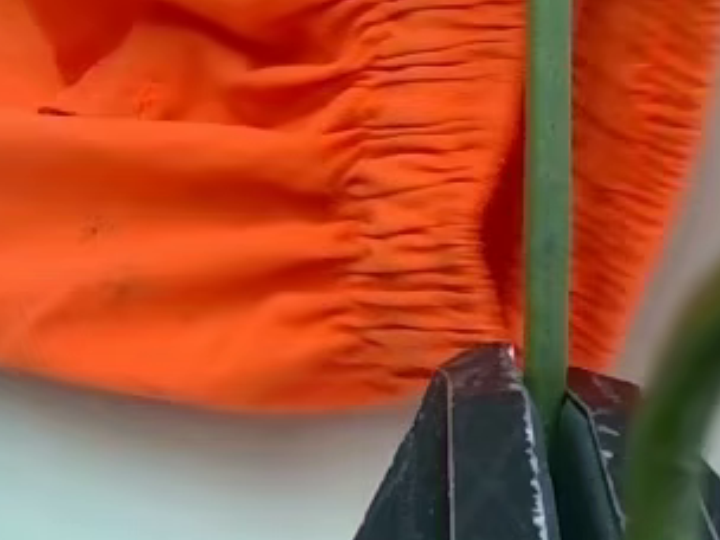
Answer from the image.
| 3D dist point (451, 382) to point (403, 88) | 2in |
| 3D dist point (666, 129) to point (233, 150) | 2in |
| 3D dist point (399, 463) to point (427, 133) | 2in |
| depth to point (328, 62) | 5in |
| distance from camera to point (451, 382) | 3in |
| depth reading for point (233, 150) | 5in |
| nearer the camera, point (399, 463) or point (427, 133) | Point (399, 463) |
